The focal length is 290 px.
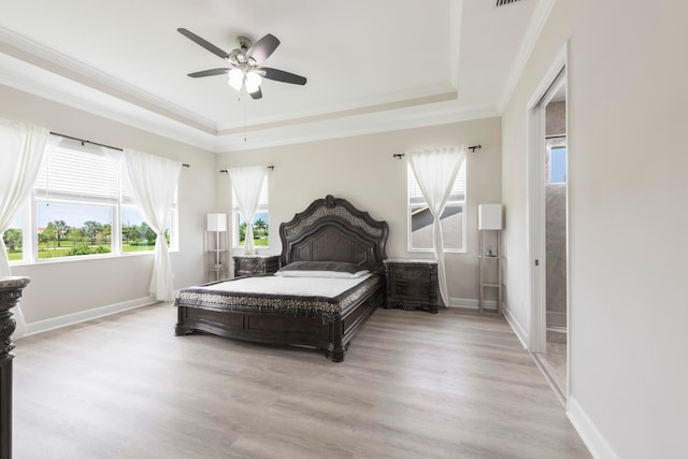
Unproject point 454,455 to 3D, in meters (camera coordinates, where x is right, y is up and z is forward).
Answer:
(0.57, -1.16, 1.51)

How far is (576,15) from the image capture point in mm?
1699

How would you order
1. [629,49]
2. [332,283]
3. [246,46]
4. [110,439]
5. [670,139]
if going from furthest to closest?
[332,283] → [246,46] → [110,439] → [629,49] → [670,139]

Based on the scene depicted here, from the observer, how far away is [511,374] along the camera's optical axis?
7.55 ft

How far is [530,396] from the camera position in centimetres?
200

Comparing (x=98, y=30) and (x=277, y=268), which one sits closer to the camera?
(x=98, y=30)

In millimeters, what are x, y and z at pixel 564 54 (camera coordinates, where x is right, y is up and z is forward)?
(1380, 1095, 1835)

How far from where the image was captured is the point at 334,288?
3.21 metres

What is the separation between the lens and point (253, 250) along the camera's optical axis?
5.39 metres

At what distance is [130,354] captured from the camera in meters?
2.73

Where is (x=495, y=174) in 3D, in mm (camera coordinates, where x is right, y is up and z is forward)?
(2099, 762, 4082)

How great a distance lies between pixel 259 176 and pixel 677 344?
5281 millimetres

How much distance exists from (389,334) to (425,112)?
120 inches

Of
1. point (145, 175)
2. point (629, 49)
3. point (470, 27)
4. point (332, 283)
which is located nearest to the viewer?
point (629, 49)

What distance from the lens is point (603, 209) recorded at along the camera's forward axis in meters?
1.44

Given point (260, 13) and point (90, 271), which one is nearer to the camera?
point (260, 13)

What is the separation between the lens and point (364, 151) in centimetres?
473

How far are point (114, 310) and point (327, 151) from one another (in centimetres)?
389

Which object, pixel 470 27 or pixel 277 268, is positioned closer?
pixel 470 27

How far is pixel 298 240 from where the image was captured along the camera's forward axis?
496 cm

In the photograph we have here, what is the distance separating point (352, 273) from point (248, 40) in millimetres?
2926

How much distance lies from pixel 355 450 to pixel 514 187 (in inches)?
119

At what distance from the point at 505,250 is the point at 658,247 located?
2839mm
